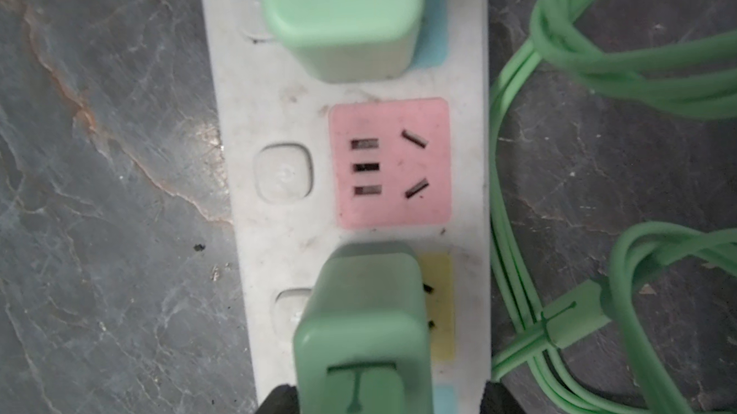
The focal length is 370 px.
If an editor dragged the two together until they overlapped, respecting occlusion by depth, which of the pink socket or the lighter green adapter would get covered?
the pink socket
If the camera's far clipping plane were pulled steadily inward, which of the lighter green adapter or the pink socket would get clipped first?
the pink socket
If this image were a map with north pointing up, which of the pink socket or the lighter green adapter would lie further north?
the lighter green adapter
